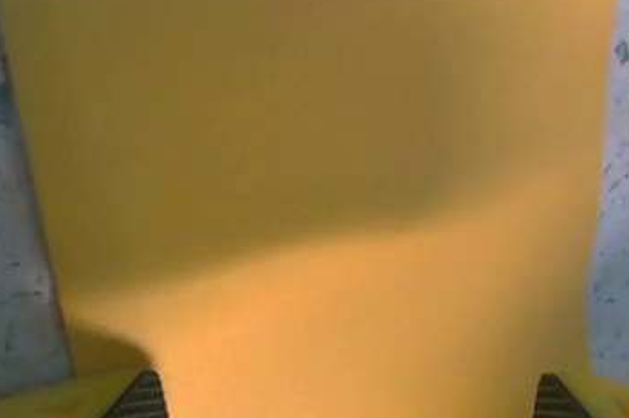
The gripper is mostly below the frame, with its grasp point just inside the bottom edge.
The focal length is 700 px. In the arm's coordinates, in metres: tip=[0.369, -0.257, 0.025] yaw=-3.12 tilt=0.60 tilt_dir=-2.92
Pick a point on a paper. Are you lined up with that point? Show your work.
Paper: at (310, 114)
Spot straight below the gripper: (294, 348)
Gap right in the image ~ 0.003 m
Gap up in the image ~ 0.037 m
Image right, in the arm's axes = (cos(yaw), sin(yaw)) = (cos(-3.12), sin(-3.12)) = (-1.000, -0.022)
Image up, in the arm's axes = (-sin(yaw), cos(yaw)) = (0.022, -1.000)
Move = gap right * image right + gap up * image up = 0.003 * (-1.000, -0.022) + 0.037 * (0.022, -1.000) = (-0.002, -0.037) m
New position = tip + move = (0.369, -0.257) + (-0.002, -0.037) = (0.367, -0.294) m
Length of the move = sqrt((-0.002)**2 + (-0.037)**2) = 0.037 m
Lined up (within 0.02 m)? 0.037 >= 0.02, so no
